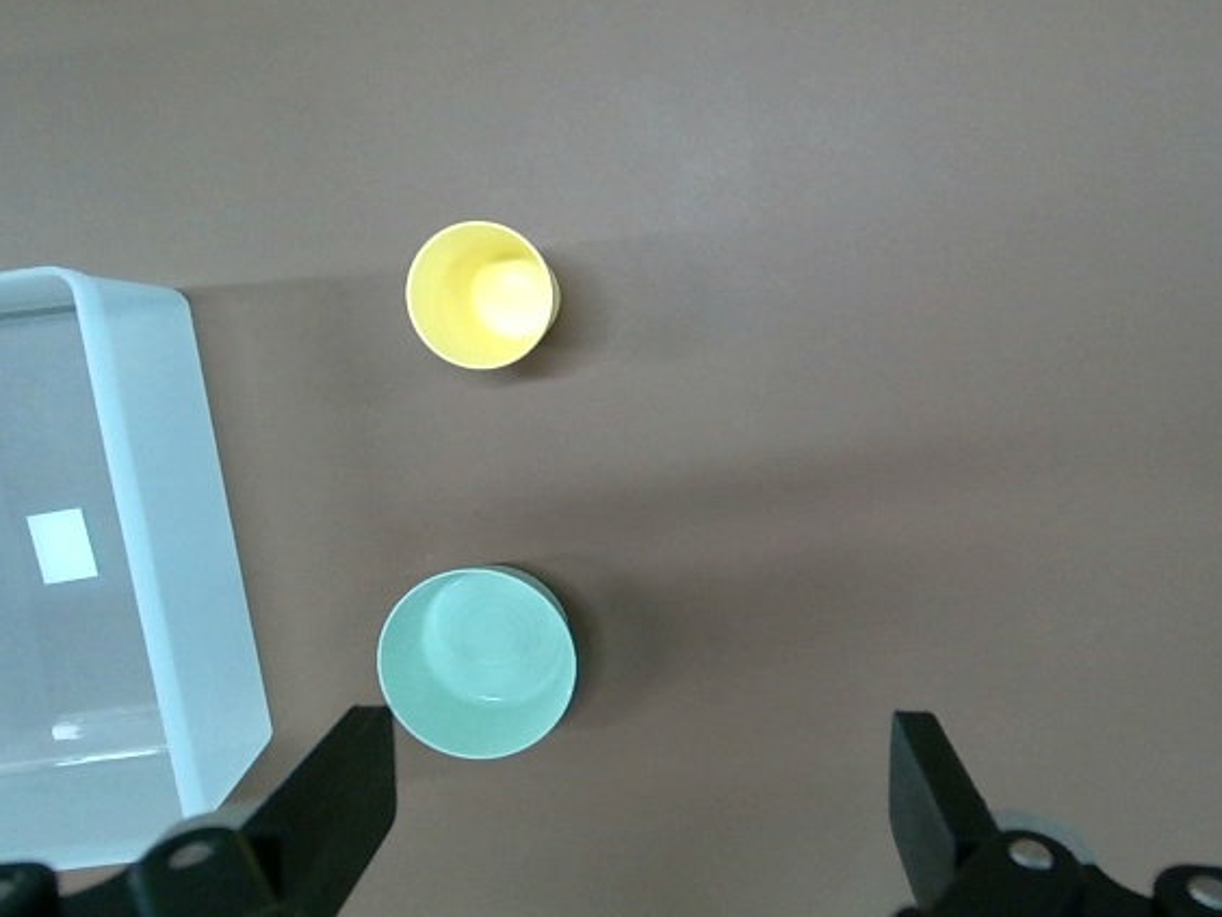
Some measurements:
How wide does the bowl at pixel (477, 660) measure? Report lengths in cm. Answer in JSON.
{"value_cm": 12.2}

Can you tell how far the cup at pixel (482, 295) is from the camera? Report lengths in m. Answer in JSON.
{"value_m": 0.510}

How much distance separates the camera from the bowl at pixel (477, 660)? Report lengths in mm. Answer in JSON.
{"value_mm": 544}

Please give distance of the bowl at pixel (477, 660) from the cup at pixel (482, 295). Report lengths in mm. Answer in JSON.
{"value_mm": 235}

